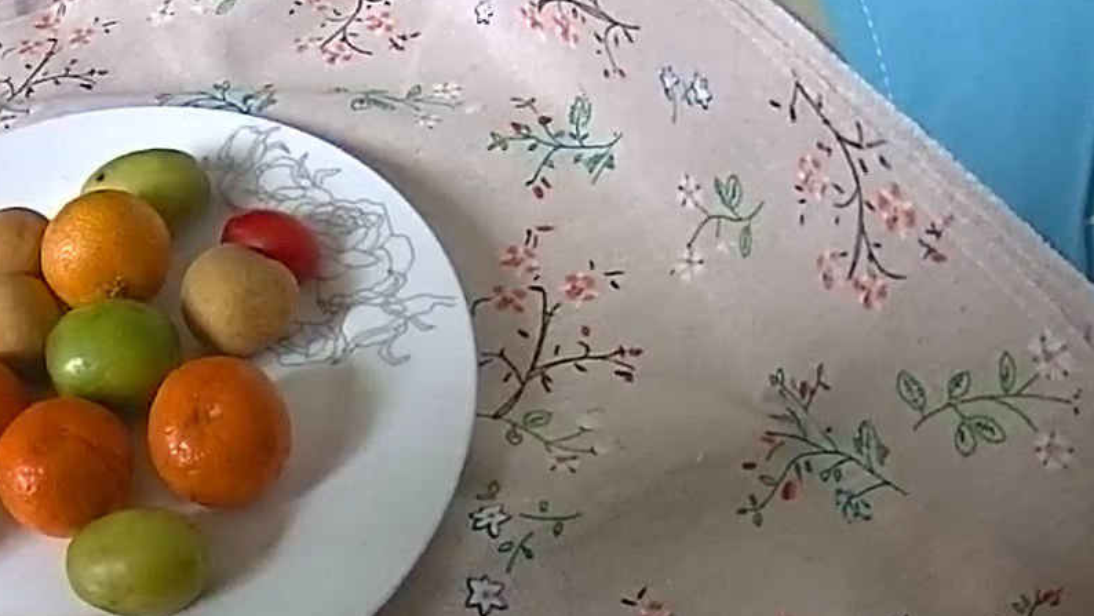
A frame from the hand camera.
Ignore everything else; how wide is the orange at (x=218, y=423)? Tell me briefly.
Best guess: 3.3 cm.
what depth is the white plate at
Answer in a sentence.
The camera is 25.6 cm from the white plate.
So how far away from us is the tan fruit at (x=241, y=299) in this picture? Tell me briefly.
24.8 cm from the camera.
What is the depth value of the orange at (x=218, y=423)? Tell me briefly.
Approximately 22.1 cm.
